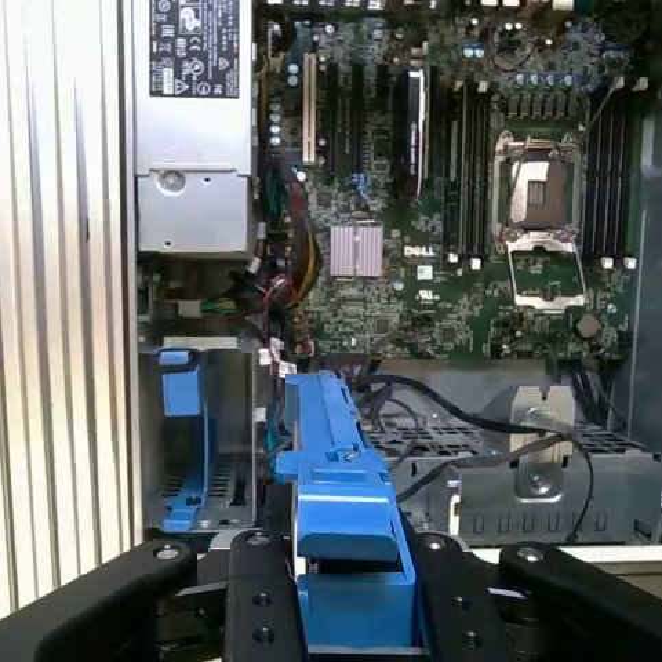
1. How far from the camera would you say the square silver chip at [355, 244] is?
0.46 m
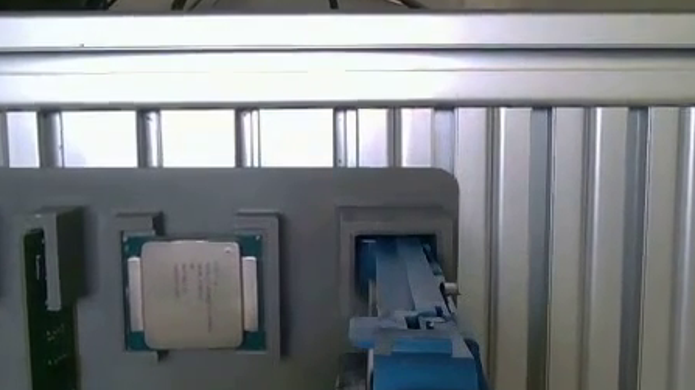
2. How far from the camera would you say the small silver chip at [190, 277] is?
0.23 m
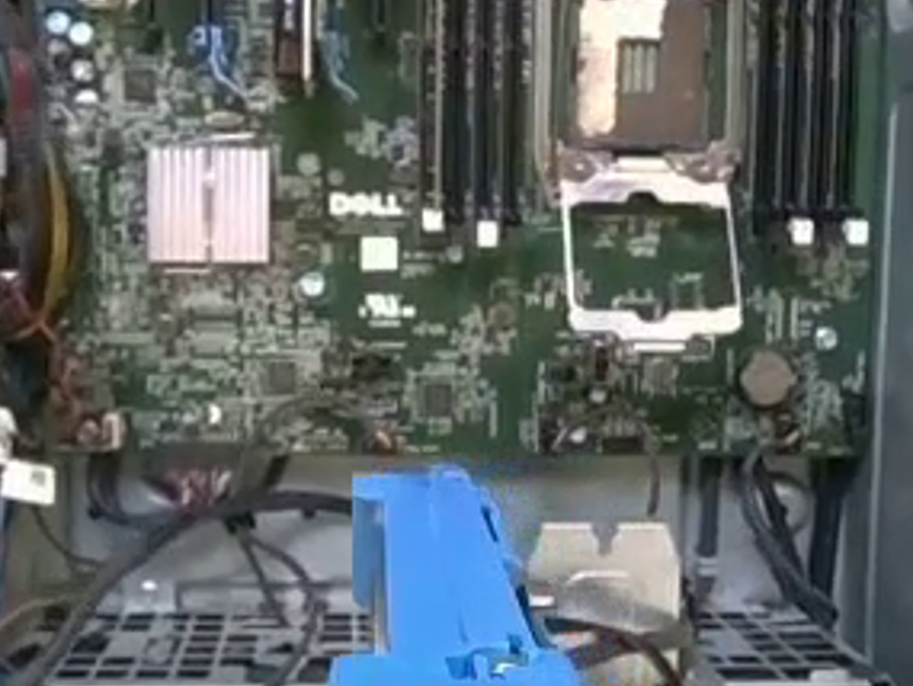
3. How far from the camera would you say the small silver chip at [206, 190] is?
0.46 m
